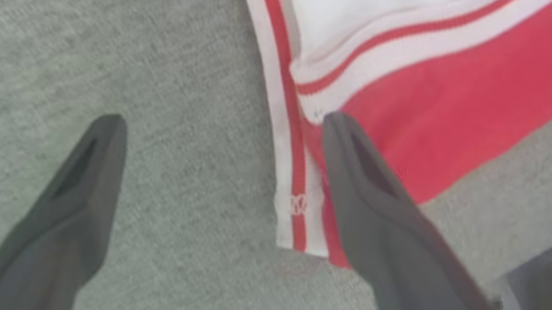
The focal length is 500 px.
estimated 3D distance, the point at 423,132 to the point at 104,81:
4 in.
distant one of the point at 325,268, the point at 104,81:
The point at 325,268.
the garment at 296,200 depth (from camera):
6 in.
